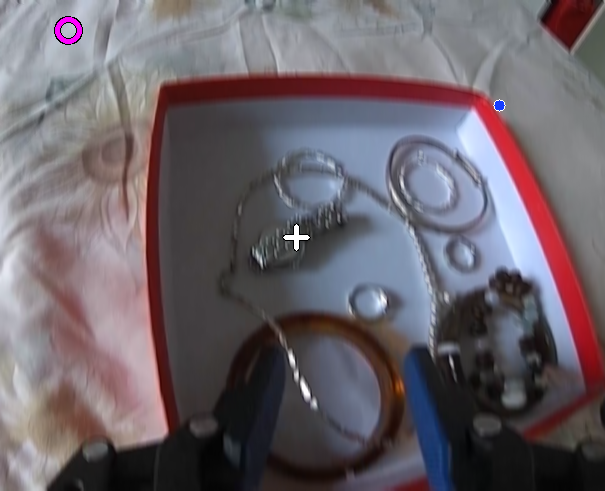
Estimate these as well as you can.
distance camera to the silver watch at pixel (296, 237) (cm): 18
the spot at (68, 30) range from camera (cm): 26
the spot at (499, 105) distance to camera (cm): 25
